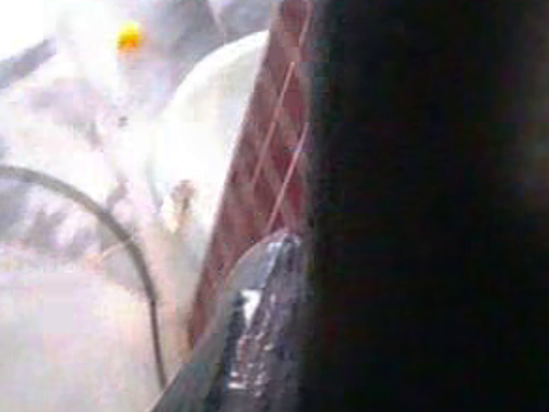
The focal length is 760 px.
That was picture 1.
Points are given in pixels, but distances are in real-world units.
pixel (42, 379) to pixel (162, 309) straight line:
5.8 inches
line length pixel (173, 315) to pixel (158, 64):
17.4 inches
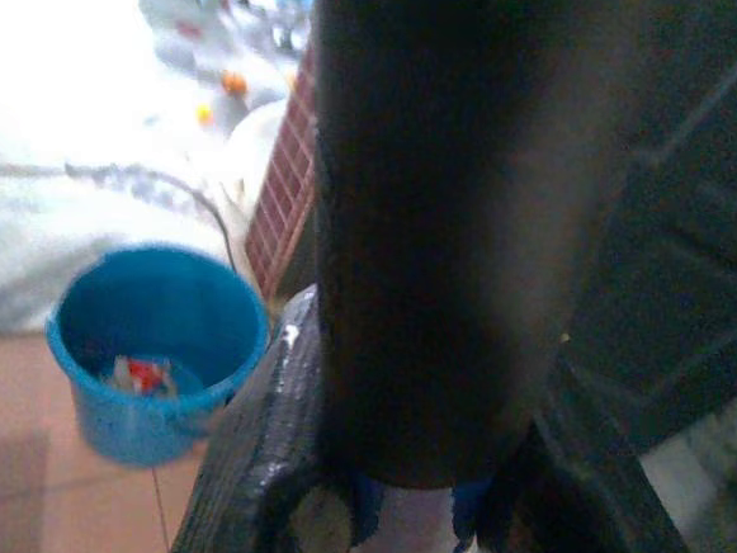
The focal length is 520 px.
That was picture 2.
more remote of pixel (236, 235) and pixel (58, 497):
Pixel (236, 235)
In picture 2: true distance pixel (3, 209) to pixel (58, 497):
22.2 inches
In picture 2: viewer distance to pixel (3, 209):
37.1 inches
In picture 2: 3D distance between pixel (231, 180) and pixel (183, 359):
20.1 inches
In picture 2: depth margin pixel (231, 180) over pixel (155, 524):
19.0 inches
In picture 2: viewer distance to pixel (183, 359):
32.5 inches
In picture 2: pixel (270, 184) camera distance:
36.2 inches
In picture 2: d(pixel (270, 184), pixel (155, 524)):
22.1 inches
